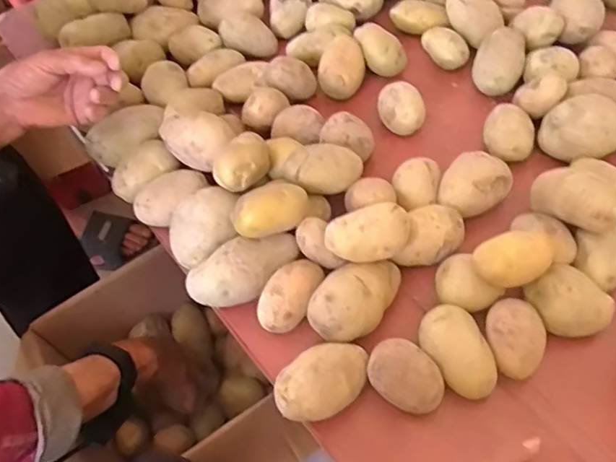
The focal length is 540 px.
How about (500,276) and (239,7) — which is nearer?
(500,276)

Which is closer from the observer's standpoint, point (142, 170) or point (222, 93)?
point (142, 170)

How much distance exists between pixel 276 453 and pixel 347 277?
276 mm

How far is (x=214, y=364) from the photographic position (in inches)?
33.02

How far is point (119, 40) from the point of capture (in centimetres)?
71.5

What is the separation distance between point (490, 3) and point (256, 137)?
35.3 cm

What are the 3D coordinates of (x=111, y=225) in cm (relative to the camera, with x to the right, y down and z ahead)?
(-37.6, -1.0, 107.1)

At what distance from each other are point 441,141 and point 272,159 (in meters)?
0.208

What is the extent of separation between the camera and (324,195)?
538 mm

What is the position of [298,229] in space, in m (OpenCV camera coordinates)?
(-0.008, -0.002, 0.502)

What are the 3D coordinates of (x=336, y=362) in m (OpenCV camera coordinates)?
(0.023, 0.106, 0.434)

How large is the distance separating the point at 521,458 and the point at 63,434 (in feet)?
1.282

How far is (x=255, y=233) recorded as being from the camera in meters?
0.493

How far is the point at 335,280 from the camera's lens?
1.539ft

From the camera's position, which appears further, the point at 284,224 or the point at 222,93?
the point at 222,93

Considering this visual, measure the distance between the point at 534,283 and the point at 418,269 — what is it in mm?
107

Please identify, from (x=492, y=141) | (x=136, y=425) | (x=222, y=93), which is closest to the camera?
(x=492, y=141)

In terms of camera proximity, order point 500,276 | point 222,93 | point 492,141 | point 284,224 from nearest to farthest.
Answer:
point 500,276 < point 284,224 < point 492,141 < point 222,93

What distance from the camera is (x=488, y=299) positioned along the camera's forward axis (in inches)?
17.64

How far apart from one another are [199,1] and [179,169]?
0.310 m

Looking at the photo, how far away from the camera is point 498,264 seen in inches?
16.96

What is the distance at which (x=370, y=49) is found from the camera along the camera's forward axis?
0.643 metres

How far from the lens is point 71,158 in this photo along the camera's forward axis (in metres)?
1.048
